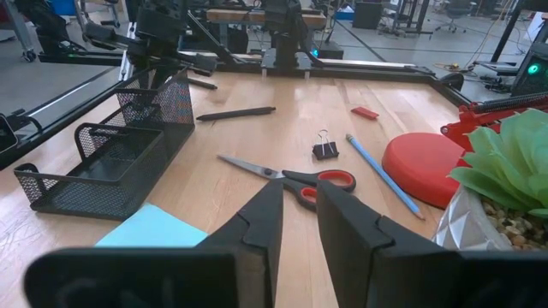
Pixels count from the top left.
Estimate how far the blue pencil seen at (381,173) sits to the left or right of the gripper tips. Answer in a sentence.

The left/right displacement of the blue pencil seen at (381,173) relative to the tool tip is 12.8cm right.

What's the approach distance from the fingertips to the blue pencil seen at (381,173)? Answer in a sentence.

The gripper's remaining advance to be level with the blue pencil seen at (381,173) is 22.6cm.

